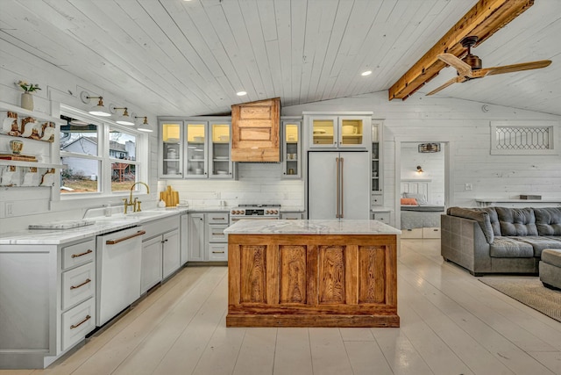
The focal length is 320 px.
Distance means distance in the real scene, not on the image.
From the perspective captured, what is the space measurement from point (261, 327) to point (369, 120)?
11.6 ft

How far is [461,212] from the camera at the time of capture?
184 inches

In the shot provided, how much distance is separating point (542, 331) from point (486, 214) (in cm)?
195

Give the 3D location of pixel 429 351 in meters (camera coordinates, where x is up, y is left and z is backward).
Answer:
(-1.21, -1.10, -2.33)

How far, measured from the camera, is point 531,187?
5.98 m

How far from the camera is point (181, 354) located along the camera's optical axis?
7.55 ft

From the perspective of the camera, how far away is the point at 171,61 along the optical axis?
3035 mm

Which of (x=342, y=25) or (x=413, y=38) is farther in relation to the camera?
(x=413, y=38)

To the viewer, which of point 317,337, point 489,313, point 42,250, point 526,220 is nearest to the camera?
point 42,250

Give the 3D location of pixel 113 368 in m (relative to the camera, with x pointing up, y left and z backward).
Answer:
(-1.21, 1.12, -2.12)

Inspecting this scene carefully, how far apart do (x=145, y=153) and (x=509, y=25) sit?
4902 mm

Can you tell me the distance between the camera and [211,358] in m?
2.24

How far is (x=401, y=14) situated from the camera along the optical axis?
3.00 m

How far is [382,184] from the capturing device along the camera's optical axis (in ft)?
17.8

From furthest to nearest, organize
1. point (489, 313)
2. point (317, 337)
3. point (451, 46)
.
point (451, 46) > point (489, 313) > point (317, 337)

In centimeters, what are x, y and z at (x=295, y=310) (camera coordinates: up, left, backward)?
(-108, -13, -278)

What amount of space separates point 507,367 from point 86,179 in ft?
13.8

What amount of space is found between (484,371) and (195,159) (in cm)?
438

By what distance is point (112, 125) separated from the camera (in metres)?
4.00

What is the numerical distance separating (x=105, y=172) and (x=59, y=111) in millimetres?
1062

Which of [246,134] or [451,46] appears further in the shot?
[246,134]

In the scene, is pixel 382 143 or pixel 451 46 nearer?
pixel 451 46

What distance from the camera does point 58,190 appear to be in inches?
114
